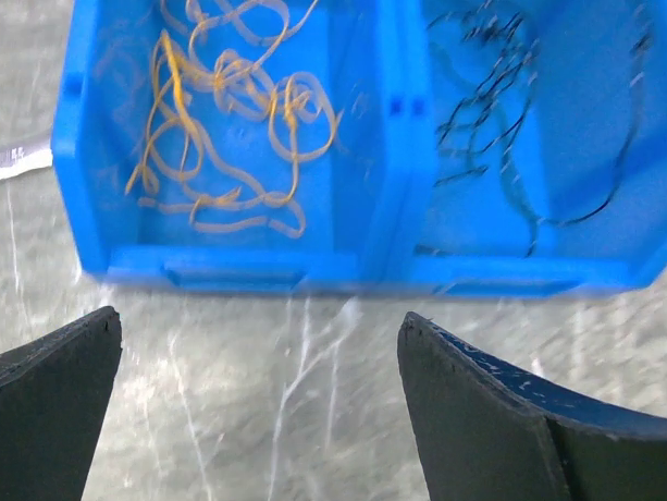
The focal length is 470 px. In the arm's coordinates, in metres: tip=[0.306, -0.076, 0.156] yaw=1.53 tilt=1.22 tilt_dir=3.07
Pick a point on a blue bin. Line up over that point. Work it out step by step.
Blue bin: pixel (143, 247)
Where the gripper would land: (246, 369)
Offset right in the picture ~ -0.056 m
Offset up in the picture ~ 0.054 m
Picture right, in the arm's axes = (cos(yaw), sin(yaw)) = (cos(1.53), sin(1.53)) = (0.041, 0.999)
Picture up, in the arm's axes = (-sin(yaw), cos(yaw)) = (-0.999, 0.041)
Move = offset right * picture right + offset up * picture up = -0.056 * (0.041, 0.999) + 0.054 * (-0.999, 0.041) = (-0.056, -0.054) m
New position = tip + move = (0.306, -0.076) + (-0.056, -0.054) = (0.250, -0.130) m
Length of the move = sqrt((-0.056)**2 + (-0.054)**2) = 0.078 m
Already lined up (within 0.02 m)? 0.078 >= 0.02, so no
